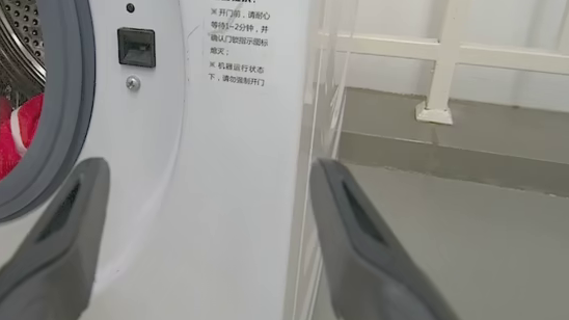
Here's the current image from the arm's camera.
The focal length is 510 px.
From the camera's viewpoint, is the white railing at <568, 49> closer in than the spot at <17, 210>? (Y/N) N.
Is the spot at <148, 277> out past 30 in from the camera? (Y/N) N.
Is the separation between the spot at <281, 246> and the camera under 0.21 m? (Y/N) N.
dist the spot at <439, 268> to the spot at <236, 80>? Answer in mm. About 660 mm.
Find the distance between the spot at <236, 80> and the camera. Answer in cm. About 24.2 cm.
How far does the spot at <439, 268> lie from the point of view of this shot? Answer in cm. About 82.3 cm.
